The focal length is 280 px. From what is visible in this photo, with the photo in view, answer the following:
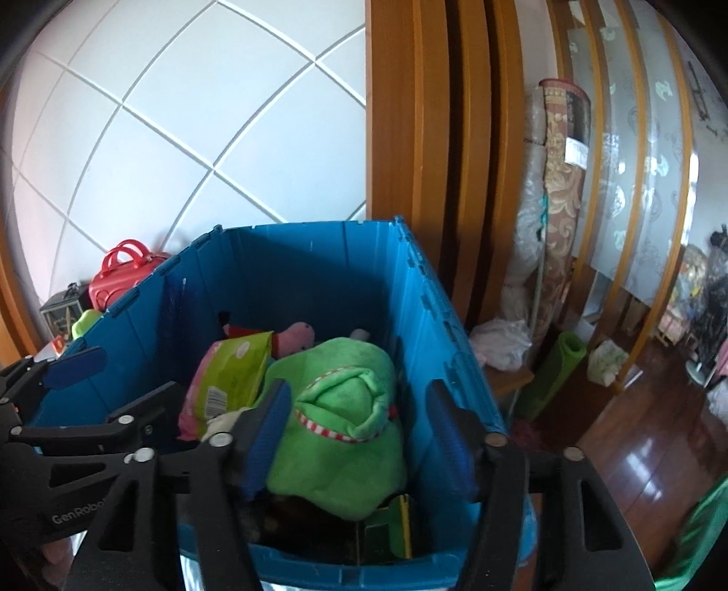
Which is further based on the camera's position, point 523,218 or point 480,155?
point 523,218

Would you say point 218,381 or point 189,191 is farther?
point 189,191

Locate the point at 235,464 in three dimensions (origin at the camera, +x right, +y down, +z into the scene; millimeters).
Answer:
(-35, 44, 65)

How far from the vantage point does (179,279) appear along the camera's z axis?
38.6cm

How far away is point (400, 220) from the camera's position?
0.511 m

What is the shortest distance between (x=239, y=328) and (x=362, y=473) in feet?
1.356

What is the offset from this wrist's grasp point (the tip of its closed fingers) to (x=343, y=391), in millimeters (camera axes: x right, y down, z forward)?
(-16, 44, 145)

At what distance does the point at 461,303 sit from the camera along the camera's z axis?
35.50 inches

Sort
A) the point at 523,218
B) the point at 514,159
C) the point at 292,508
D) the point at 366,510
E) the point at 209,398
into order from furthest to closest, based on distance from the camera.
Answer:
the point at 523,218 → the point at 514,159 → the point at 209,398 → the point at 292,508 → the point at 366,510

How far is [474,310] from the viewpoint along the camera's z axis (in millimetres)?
968

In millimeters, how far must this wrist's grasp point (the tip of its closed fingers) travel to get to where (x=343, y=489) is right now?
127

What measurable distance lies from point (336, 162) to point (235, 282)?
439 mm

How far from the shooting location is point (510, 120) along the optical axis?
597 mm

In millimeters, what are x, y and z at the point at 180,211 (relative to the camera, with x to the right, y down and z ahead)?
(-521, -293, 664)

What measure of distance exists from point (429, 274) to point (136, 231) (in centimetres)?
86.2

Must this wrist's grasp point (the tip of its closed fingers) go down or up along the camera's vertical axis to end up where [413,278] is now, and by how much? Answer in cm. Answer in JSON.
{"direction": "up", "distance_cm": 7.6}

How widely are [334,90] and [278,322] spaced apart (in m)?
0.657

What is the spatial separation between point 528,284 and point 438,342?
0.902 m

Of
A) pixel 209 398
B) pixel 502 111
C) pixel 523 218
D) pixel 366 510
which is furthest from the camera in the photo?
pixel 523 218

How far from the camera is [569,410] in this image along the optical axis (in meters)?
0.954

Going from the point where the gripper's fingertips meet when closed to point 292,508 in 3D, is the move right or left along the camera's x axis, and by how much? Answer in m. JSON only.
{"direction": "left", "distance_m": 0.068}

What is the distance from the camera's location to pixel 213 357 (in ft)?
1.054

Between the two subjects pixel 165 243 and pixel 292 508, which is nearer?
pixel 292 508

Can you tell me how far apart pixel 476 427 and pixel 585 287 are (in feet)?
4.424

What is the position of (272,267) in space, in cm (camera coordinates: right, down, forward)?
(-19.0, -9.6, 59.4)

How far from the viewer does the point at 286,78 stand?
551 mm

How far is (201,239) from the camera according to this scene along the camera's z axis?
1.527 ft
